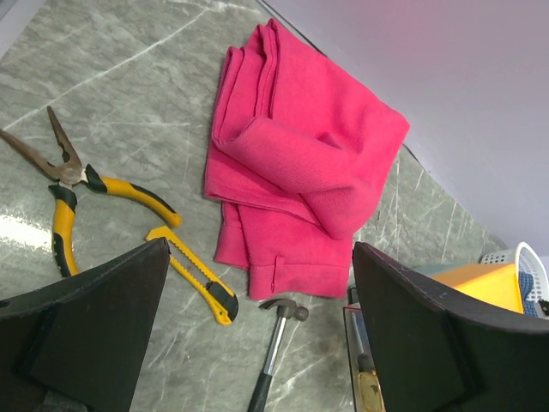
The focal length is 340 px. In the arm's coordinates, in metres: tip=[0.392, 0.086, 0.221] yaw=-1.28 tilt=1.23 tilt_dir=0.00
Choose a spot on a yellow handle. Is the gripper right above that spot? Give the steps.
Yellow handle: at (65, 197)
Where the gripper would land: (127, 269)
Offset right in the picture ~ -0.059 m
Offset up in the picture ~ 0.053 m
Picture right, in the arm's axes = (cos(yaw), sin(yaw)) = (cos(-1.28), sin(-1.28)) = (0.287, -0.958)
Picture up, in the arm's axes = (-sin(yaw), cos(yaw)) = (0.958, 0.287)
Move = offset right * picture right + offset up * picture up = -0.059 * (0.287, -0.958) + 0.053 * (0.958, 0.287) = (0.034, 0.072) m
New position = tip + move = (0.392, 0.086) + (0.034, 0.072) = (0.426, 0.158) m
Length of the move = sqrt(0.034**2 + 0.072**2) = 0.080 m
Lined up (within 0.02 m)? 0.080 >= 0.02, so no
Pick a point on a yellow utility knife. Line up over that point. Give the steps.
Yellow utility knife: at (221, 299)
Where the gripper would land: (127, 269)
Offset right in the picture ~ 0.095 m
Offset up in the picture ~ -0.027 m
Picture right, in the arm's axes = (cos(yaw), sin(yaw)) = (cos(-1.28), sin(-1.28)) = (0.287, -0.958)
Picture up, in the arm's axes = (-sin(yaw), cos(yaw)) = (0.958, 0.287)
Move = offset right * picture right + offset up * picture up = 0.095 * (0.287, -0.958) + (-0.027) * (0.958, 0.287) = (0.001, -0.099) m
New position = tip + move = (0.392, 0.086) + (0.001, -0.099) = (0.393, -0.013) m
Length of the move = sqrt(0.001**2 + (-0.099)**2) = 0.099 m
Lined up before moving (within 0.02 m)? 0.099 >= 0.02, so no
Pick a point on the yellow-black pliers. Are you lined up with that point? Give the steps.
Yellow-black pliers: at (71, 172)
Where the gripper would land: (127, 269)
Offset right in the picture ~ -0.058 m
Offset up in the picture ~ 0.076 m
Picture right, in the arm's axes = (cos(yaw), sin(yaw)) = (cos(-1.28), sin(-1.28)) = (0.287, -0.958)
Picture up, in the arm's axes = (-sin(yaw), cos(yaw)) = (0.958, 0.287)
Move = offset right * picture right + offset up * picture up = -0.058 * (0.287, -0.958) + 0.076 * (0.958, 0.287) = (0.056, 0.077) m
New position = tip + move = (0.392, 0.086) + (0.056, 0.077) = (0.448, 0.163) m
Length of the move = sqrt(0.056**2 + 0.077**2) = 0.095 m
Lined up (within 0.02 m)? 0.095 >= 0.02, so no
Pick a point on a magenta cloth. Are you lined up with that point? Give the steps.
Magenta cloth: at (305, 145)
Where the gripper would land: (127, 269)
Offset right in the picture ~ 0.142 m
Offset up in the picture ~ 0.132 m
Picture right, in the arm's axes = (cos(yaw), sin(yaw)) = (cos(-1.28), sin(-1.28)) = (0.287, -0.958)
Picture up, in the arm's axes = (-sin(yaw), cos(yaw)) = (0.958, 0.287)
Move = offset right * picture right + offset up * picture up = 0.142 * (0.287, -0.958) + 0.132 * (0.958, 0.287) = (0.167, -0.098) m
New position = tip + move = (0.392, 0.086) + (0.167, -0.098) = (0.559, -0.012) m
Length of the move = sqrt(0.167**2 + (-0.098)**2) = 0.194 m
Lined up (within 0.02 m)? 0.194 >= 0.02, so no
